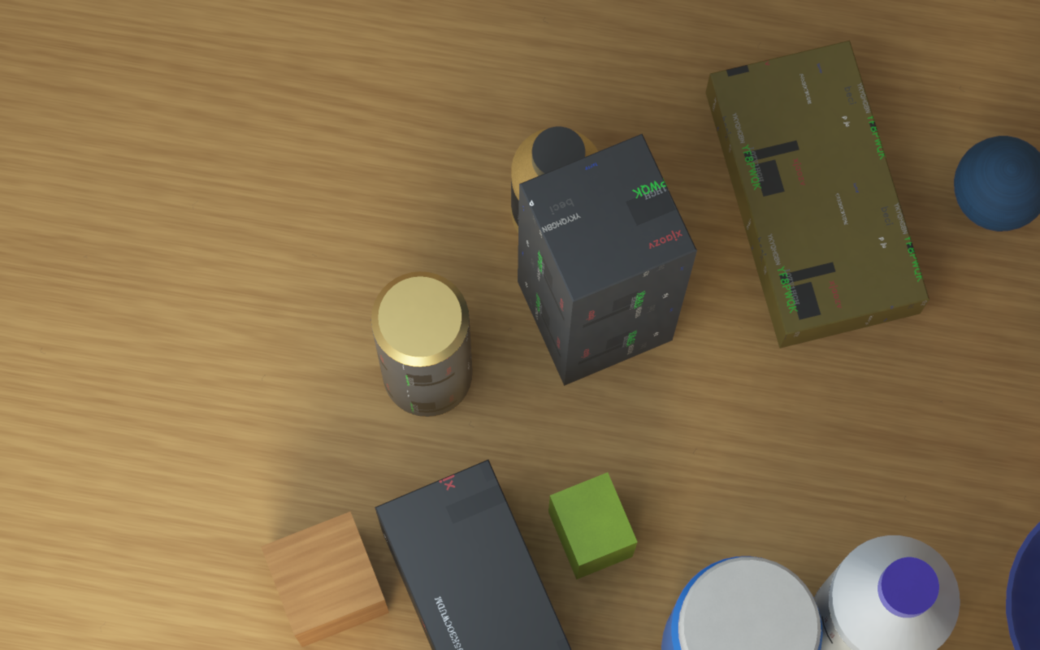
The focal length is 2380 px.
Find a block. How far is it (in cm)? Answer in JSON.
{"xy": [591, 526], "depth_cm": 133.8}
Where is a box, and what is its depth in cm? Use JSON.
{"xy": [816, 194], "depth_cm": 140.7}
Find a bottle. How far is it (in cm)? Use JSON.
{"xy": [889, 598], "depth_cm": 123.0}
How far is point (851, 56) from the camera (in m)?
1.429
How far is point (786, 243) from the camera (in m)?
1.399
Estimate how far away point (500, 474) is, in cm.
139.8
